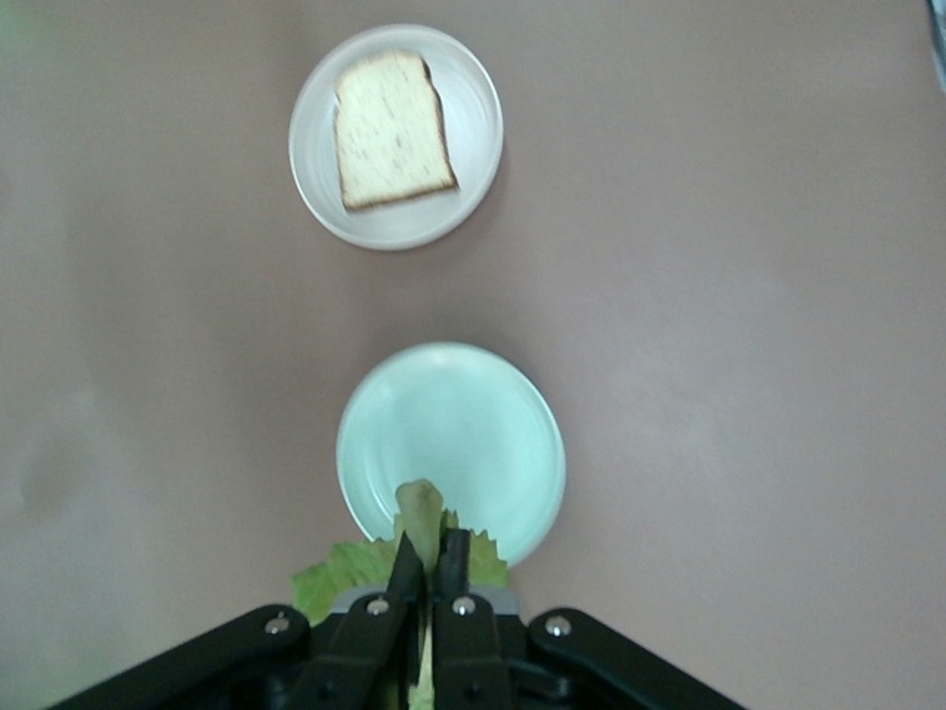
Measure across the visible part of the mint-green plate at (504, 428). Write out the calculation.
Actual size ≈ 19.9 cm
Opposite edges: (340, 426), (565, 469)
Apparent size = √((565 − 340)² + (469 − 426)²) = 229 px
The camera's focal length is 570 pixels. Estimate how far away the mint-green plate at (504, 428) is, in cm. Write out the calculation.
Distance from the camera = focal length × actual size ÷ apparent size = 570 × 19.9 ÷ 229 = 49.5 cm
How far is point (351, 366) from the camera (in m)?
0.534
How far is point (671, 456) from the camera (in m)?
0.478
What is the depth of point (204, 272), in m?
0.567
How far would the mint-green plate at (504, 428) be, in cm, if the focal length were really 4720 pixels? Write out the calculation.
Distance from the camera = focal length × actual size ÷ apparent size = 4720 × 19.9 ÷ 229 = 410.2 cm
